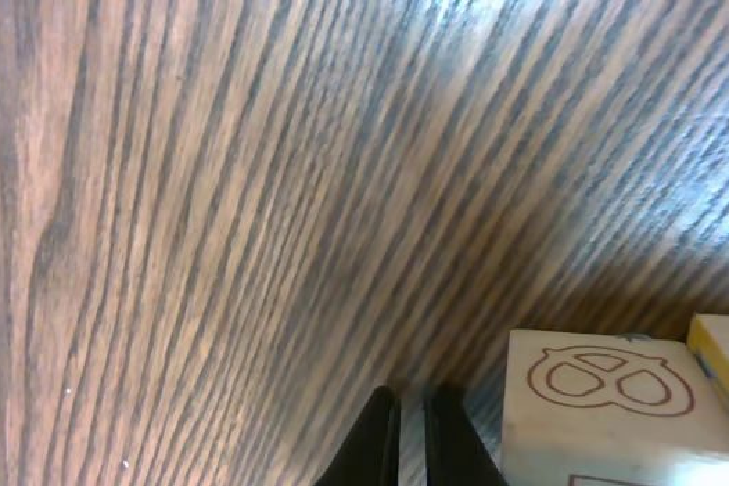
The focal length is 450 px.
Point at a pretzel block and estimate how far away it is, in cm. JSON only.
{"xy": [621, 431], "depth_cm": 5.9}
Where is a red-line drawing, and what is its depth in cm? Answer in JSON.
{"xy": [593, 366], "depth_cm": 7.1}
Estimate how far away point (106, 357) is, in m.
0.12
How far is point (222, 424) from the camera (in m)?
0.12
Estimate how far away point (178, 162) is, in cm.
9.2
